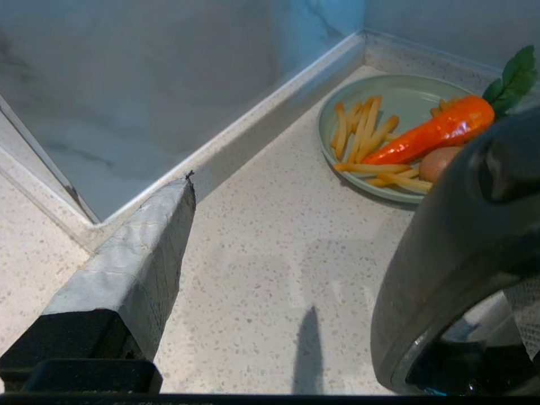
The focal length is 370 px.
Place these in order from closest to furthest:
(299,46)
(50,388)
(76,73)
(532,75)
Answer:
1. (50,388)
2. (76,73)
3. (532,75)
4. (299,46)

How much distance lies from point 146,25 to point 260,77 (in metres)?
0.144

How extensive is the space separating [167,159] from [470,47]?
32.1cm

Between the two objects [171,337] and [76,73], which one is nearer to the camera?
[76,73]

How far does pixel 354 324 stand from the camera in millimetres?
282

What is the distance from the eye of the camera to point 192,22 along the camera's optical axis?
0.953 feet

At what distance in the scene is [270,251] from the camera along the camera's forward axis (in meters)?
0.333

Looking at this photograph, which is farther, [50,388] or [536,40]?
[536,40]

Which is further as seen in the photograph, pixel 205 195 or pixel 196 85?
pixel 205 195

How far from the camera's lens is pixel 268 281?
1.029ft

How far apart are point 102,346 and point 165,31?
0.256 metres

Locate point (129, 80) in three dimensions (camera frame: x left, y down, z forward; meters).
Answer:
(0.100, -0.088, 0.272)

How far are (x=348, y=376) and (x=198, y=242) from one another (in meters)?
0.174

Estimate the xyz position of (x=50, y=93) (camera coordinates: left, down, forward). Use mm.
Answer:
(134, -67, 236)

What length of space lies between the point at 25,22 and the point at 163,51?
9.1 centimetres

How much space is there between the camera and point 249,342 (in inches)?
10.99

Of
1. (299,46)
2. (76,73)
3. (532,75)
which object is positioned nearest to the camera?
(76,73)

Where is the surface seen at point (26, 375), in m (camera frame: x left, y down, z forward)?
(0.045, 0.032, 0.071)

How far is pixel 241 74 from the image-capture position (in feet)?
1.172

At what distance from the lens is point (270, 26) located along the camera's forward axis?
35.8 cm

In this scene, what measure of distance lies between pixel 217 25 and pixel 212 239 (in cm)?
18.7

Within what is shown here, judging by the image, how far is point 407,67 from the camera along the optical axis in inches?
17.26

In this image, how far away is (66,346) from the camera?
7.5cm
